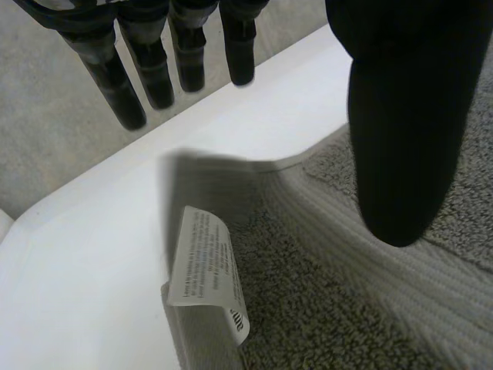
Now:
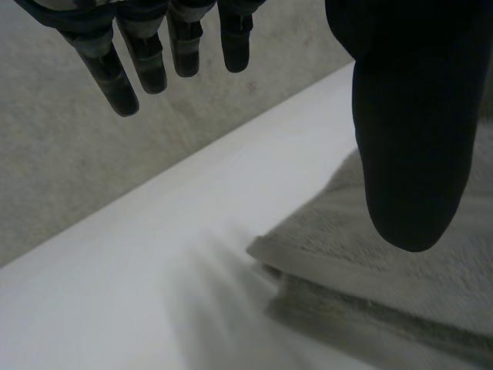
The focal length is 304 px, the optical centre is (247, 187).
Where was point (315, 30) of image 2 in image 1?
out of view
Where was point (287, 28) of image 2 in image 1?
out of view
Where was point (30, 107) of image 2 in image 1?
out of view
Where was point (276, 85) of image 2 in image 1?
out of view
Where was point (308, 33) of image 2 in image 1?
out of view
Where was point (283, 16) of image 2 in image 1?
out of view
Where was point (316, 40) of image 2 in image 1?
out of view
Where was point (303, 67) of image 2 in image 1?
out of view
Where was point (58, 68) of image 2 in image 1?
out of view
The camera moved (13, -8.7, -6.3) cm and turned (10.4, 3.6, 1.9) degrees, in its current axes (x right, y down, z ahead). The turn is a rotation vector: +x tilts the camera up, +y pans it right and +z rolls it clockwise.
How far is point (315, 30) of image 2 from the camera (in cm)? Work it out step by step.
In image 1: out of view, so can't triangulate
Depth by eye ≈ 79.8 cm
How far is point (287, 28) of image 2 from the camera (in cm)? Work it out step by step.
In image 1: out of view, so can't triangulate
Depth by eye ≈ 75.9 cm
